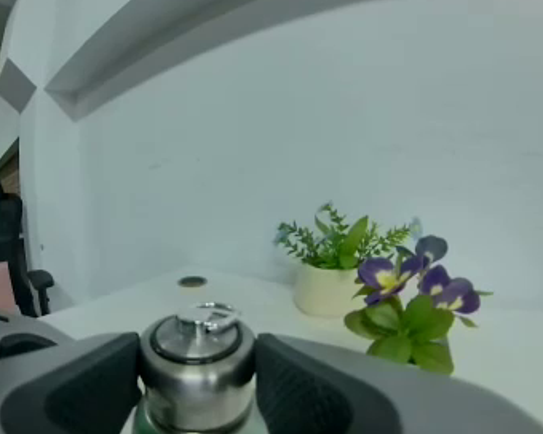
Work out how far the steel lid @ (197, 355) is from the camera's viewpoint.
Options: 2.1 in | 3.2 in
3.2 in
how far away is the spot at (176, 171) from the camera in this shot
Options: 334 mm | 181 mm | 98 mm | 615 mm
615 mm
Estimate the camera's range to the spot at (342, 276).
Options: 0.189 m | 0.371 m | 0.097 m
0.371 m
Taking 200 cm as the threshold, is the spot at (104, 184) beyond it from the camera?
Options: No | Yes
No
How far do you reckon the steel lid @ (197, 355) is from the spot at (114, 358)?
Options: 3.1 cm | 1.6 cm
3.1 cm
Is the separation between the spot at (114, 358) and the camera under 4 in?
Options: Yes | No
Yes
